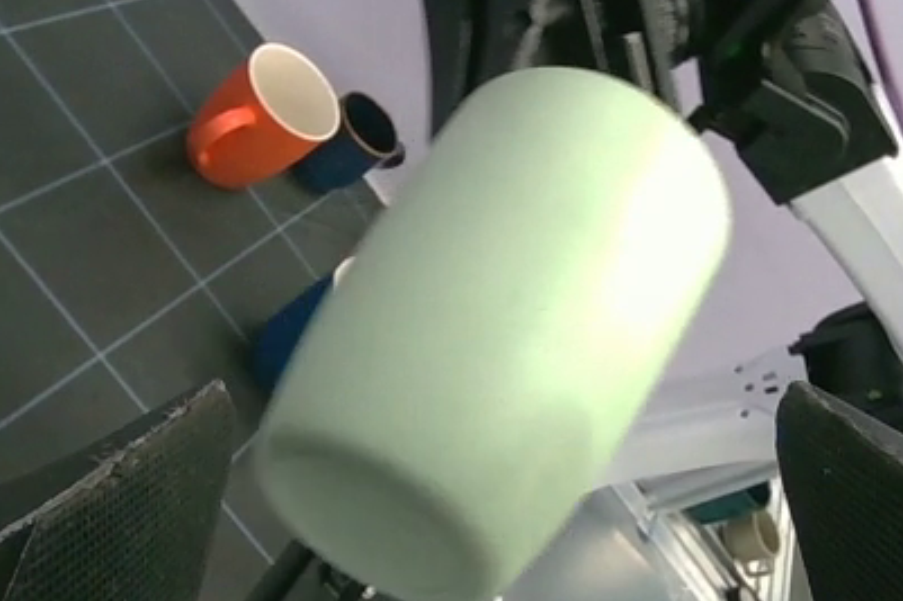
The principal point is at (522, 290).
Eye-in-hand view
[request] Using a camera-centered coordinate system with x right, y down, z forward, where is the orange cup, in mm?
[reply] (-177, -128, 627)
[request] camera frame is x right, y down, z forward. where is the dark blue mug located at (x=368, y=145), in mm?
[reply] (-130, -122, 743)
